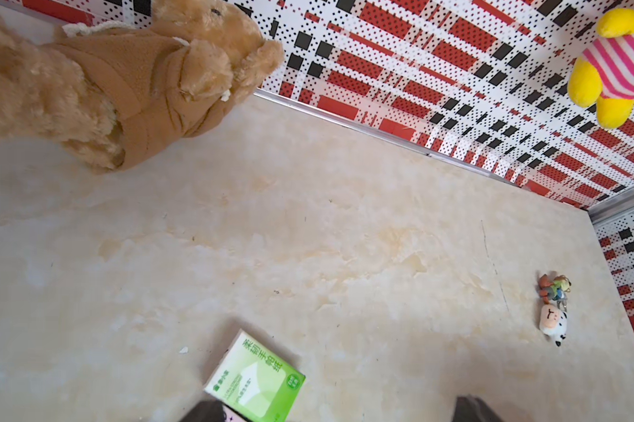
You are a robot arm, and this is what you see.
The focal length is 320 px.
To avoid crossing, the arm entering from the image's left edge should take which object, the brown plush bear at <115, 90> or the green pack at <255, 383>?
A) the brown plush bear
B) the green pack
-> A
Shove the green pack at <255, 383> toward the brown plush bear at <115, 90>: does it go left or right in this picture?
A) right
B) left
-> B
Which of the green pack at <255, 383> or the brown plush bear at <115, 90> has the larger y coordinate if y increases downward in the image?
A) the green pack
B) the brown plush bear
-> A
